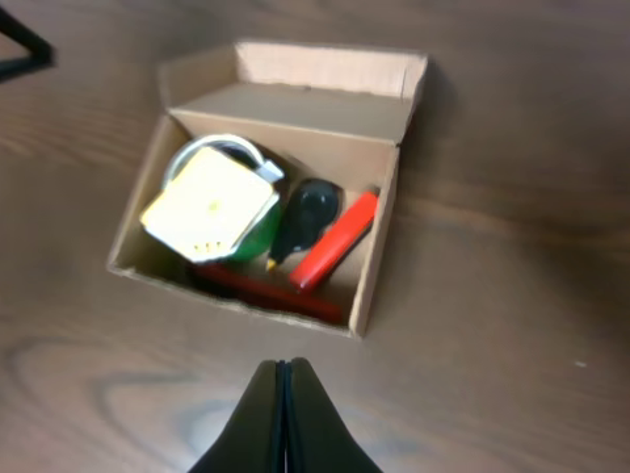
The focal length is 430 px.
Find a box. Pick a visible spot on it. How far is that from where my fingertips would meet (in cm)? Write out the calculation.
Where the fingertips would meet: at (285, 391), depth ≈ 9.5 cm
Box: at (318, 100), depth ≈ 38.7 cm
Ahead = object depth - fingertip depth = 38.7 - 9.5 = 29.2 cm
Right of the fingertips ≈ 2.9 cm
Down from the fingertips ≈ -15.7 cm
Straight-line distance = √(ahead² + right² + down²) = √(29.2² + 2.9² + (-15.7)²) = 33.3 cm
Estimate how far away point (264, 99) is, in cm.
39.1
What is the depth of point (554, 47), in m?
0.396
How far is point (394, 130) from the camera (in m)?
0.321
